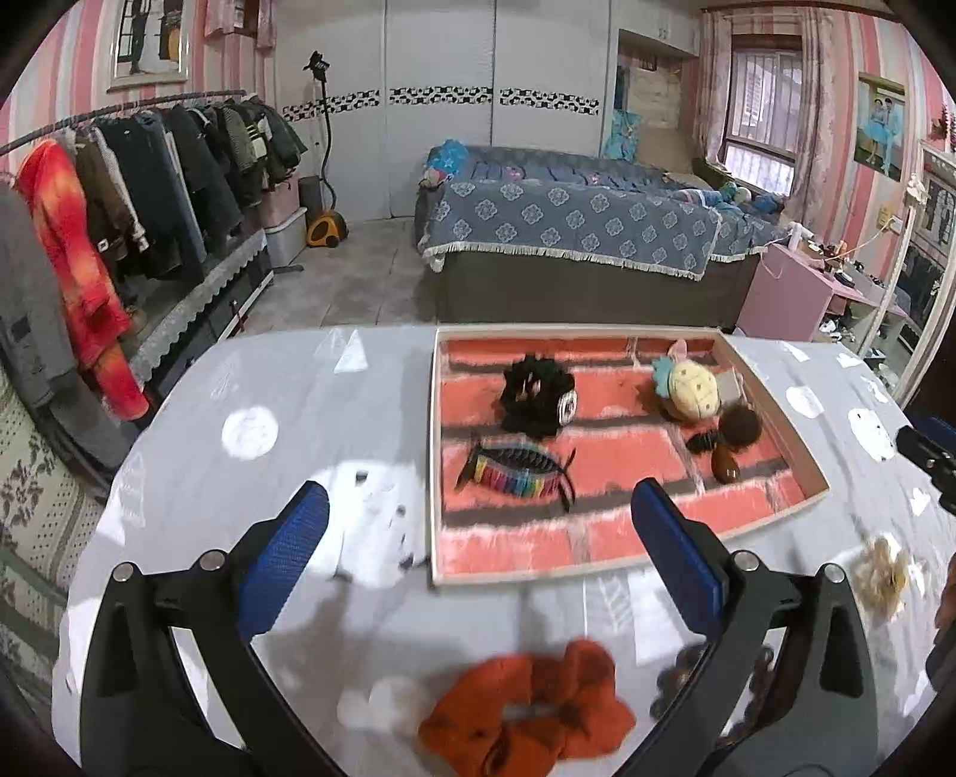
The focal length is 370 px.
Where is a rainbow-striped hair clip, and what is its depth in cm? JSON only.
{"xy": [523, 470], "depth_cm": 24.5}
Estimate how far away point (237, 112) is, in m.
1.25
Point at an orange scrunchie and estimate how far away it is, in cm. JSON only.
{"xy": [529, 684], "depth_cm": 13.9}
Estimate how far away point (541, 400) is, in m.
0.27
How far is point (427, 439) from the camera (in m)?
0.29
